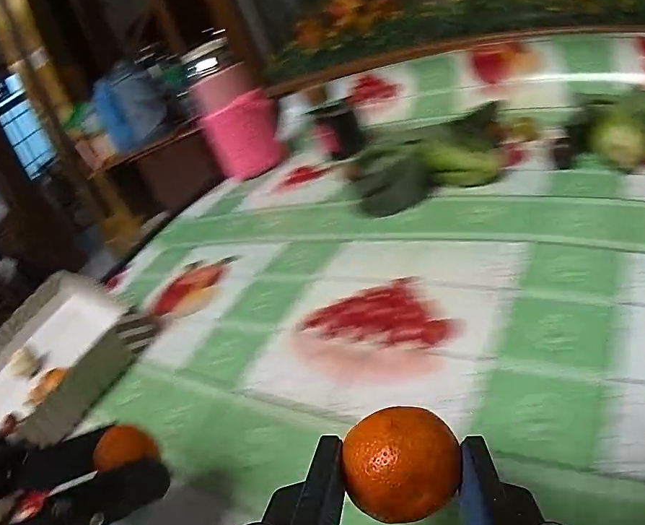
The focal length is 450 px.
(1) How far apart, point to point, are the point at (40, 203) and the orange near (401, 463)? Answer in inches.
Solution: ~161.0 in
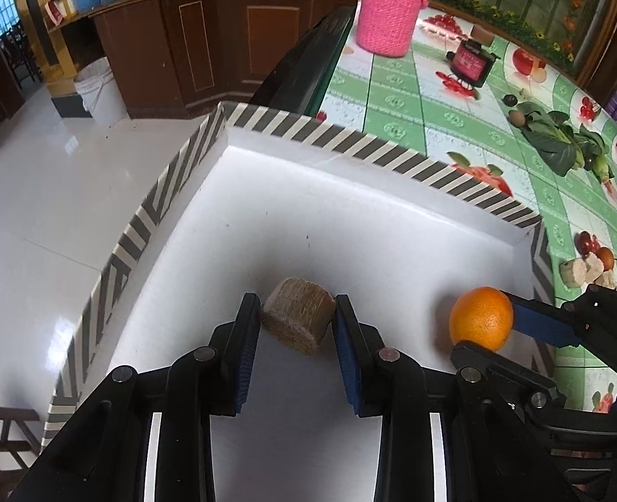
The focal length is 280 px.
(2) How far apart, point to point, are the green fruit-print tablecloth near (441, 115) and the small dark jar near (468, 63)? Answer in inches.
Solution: ~5.7 in
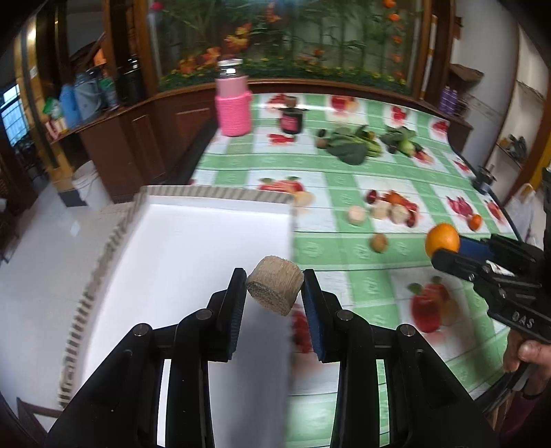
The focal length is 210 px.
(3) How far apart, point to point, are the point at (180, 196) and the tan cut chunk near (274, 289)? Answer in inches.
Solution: ~9.6 in
